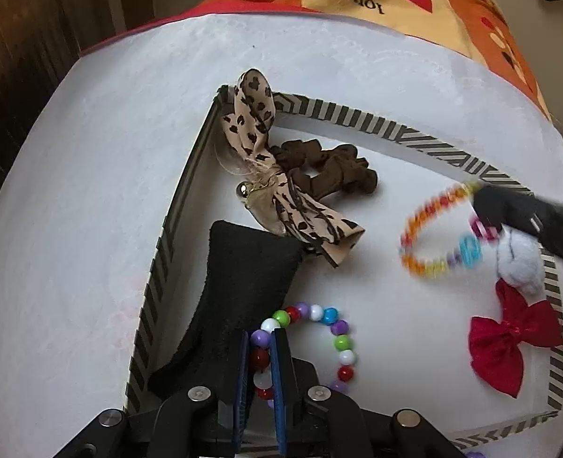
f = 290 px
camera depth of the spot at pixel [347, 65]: 24.2 centimetres
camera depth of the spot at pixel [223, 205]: 18.7 centimetres
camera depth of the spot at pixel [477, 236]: 13.8 centimetres
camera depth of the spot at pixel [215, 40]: 22.7 centimetres
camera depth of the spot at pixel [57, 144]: 18.8 centimetres
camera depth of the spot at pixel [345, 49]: 24.5 centimetres
